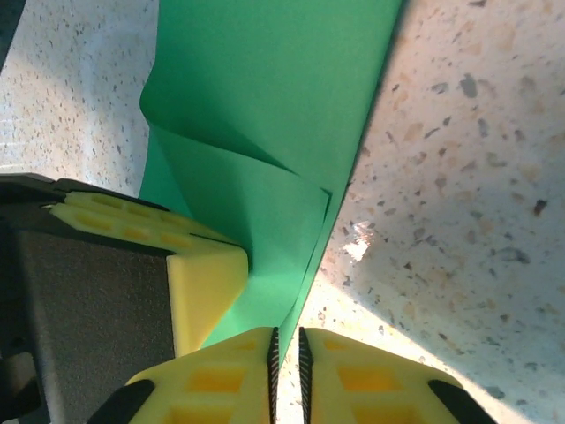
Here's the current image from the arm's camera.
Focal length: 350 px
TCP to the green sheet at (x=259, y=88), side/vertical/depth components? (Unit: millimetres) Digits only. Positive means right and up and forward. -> [-9, 60, 47]
